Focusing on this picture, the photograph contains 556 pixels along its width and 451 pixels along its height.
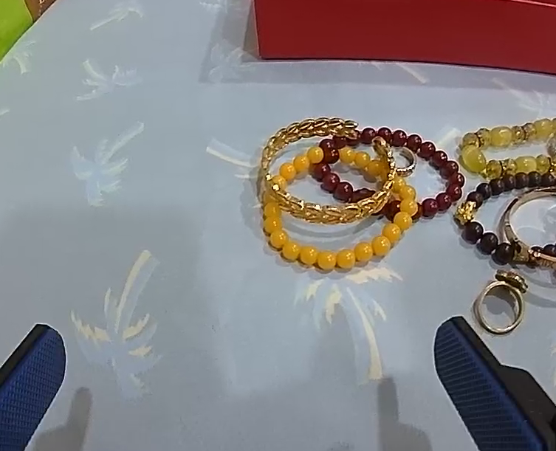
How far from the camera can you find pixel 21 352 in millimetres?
90

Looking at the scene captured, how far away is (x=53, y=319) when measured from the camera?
0.163 m

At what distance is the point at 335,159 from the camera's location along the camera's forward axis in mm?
203

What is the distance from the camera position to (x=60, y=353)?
0.107 metres

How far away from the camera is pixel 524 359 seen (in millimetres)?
150

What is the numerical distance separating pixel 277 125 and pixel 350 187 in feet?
0.182

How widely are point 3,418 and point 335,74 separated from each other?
235mm

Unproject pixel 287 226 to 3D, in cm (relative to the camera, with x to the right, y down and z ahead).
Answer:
(0.4, 0.0, 19.0)

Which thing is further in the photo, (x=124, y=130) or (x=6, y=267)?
(x=124, y=130)

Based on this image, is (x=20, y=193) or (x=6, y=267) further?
(x=20, y=193)

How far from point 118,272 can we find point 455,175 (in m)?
0.154

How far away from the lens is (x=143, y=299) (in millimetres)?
169

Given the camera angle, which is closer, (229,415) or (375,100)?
(229,415)

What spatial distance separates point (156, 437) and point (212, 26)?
0.844 ft

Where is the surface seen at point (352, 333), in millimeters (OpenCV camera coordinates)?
(27, 39, 161)

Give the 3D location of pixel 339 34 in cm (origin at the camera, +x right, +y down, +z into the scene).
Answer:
(3.7, -10.9, 24.3)

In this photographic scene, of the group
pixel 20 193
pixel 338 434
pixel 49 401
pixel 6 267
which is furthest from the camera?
pixel 20 193

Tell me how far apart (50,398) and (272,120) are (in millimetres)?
171

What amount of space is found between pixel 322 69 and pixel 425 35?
0.066m

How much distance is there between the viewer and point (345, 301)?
6.62 inches

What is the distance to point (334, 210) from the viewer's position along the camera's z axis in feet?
0.601

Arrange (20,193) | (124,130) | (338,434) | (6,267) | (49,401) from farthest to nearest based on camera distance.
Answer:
(124,130) → (20,193) → (6,267) → (338,434) → (49,401)

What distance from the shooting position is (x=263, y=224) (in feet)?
0.614
